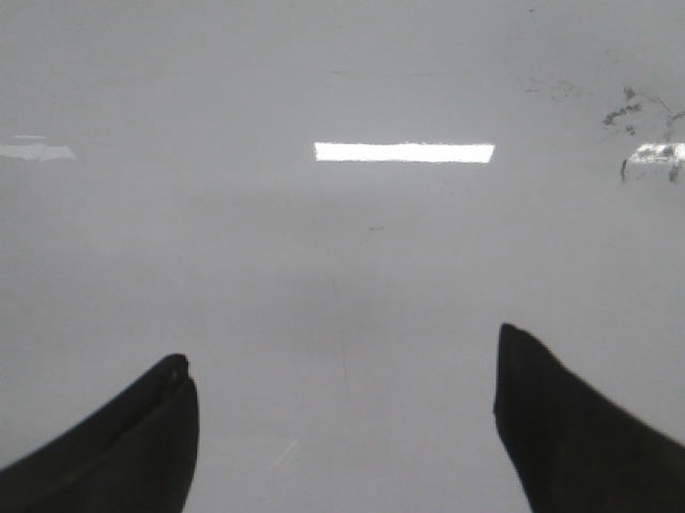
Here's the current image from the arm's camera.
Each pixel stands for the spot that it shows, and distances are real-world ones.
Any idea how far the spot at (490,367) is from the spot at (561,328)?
50 mm

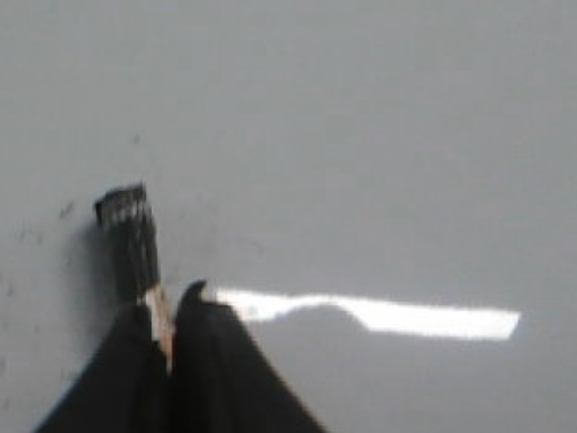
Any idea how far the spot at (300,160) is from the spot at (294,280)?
49 mm

